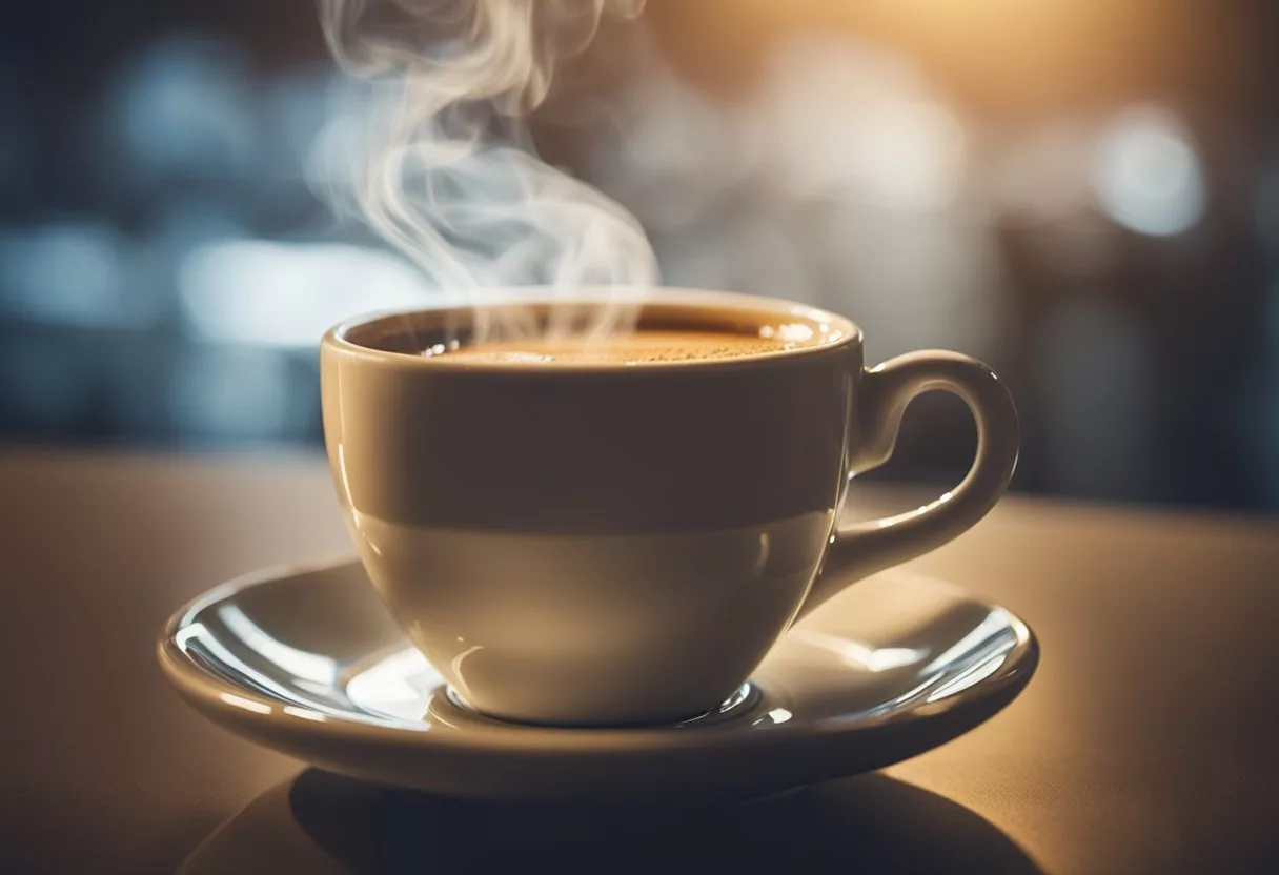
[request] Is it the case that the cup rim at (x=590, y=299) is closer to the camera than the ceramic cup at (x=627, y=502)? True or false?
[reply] false
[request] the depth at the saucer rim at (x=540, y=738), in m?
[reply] 0.32 m
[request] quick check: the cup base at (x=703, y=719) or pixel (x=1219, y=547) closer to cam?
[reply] the cup base at (x=703, y=719)
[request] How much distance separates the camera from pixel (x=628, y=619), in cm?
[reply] 36 cm
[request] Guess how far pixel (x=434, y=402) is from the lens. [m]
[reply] 0.35 m
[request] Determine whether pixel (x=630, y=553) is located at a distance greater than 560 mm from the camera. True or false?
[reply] false
